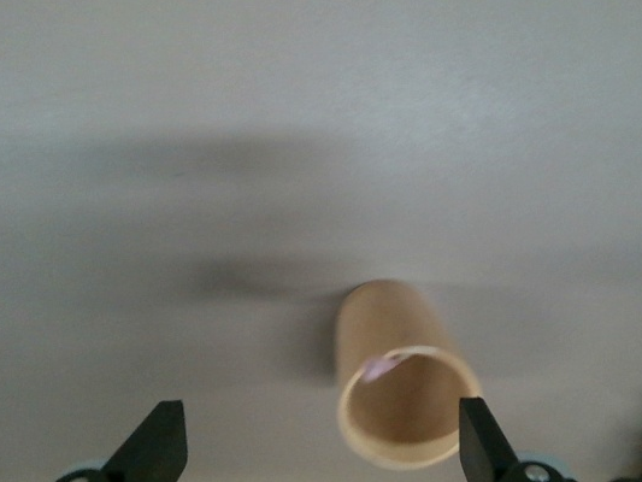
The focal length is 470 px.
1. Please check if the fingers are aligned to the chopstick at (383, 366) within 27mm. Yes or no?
no
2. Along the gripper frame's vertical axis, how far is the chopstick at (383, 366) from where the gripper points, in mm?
down 25mm
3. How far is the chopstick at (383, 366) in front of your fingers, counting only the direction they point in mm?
94mm
